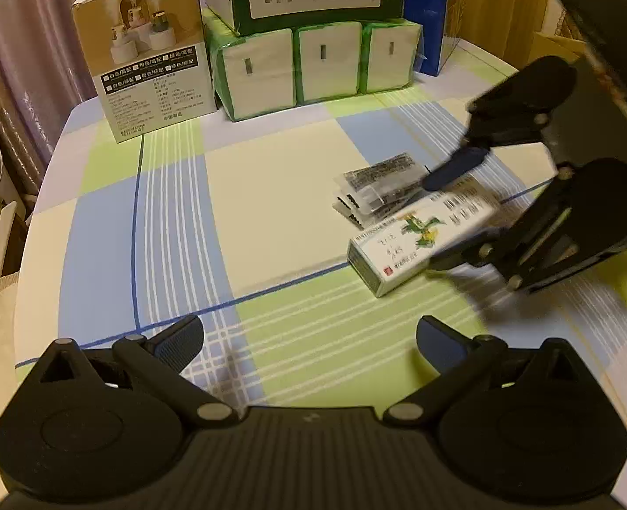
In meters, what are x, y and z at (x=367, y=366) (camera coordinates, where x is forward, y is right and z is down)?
(0.188, 0.032, 0.067)

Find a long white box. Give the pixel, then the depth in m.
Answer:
(420, 240), 0.212 m

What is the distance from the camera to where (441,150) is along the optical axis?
31.0 cm

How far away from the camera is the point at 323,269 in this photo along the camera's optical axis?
0.756ft

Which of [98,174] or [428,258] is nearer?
[428,258]

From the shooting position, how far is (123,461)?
42mm

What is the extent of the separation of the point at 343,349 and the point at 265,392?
54 millimetres

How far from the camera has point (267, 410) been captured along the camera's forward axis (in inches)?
2.47

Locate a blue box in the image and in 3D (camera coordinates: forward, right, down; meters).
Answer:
(429,12), at (0.345, 0.164, -0.336)

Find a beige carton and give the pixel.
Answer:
(147, 60)

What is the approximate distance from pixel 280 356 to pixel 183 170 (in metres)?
0.20

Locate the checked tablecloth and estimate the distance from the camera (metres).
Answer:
(276,206), 0.266 metres

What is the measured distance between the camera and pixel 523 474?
3.8 centimetres

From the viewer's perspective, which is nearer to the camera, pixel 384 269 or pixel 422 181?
pixel 384 269

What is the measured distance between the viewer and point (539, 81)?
0.487 ft

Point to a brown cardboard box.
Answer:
[556,42]

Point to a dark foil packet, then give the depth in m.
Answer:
(381, 187), 0.242 m

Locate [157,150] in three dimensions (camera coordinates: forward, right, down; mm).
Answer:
(317, -171, -113)

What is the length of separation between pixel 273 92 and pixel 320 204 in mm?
162

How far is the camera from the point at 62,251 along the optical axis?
238 millimetres

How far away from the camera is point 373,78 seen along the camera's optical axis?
364 mm

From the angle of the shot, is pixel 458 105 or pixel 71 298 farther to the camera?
pixel 458 105

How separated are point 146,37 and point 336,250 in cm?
28.8
